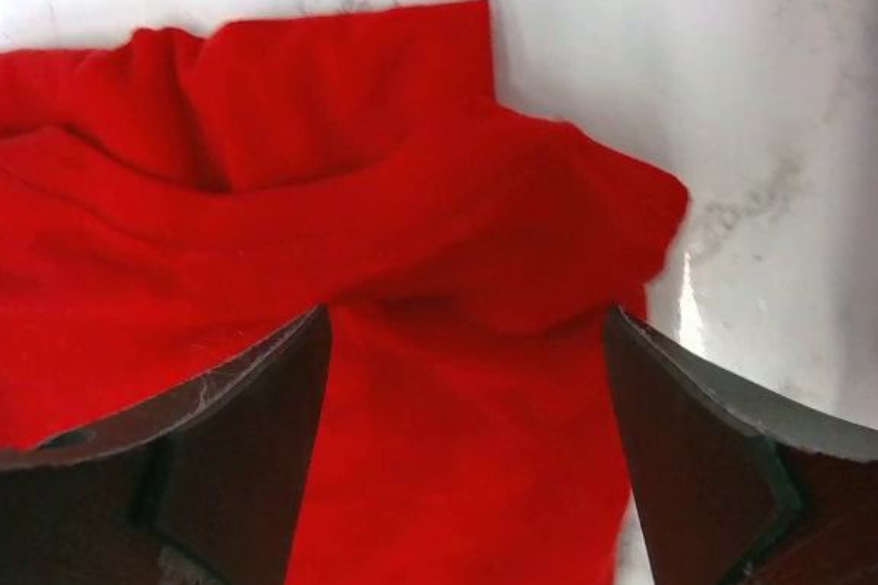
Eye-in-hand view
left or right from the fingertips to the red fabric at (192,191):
left
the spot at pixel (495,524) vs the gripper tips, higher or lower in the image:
lower
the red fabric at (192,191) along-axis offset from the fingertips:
4.3 centimeters
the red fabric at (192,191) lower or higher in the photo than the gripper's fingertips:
higher
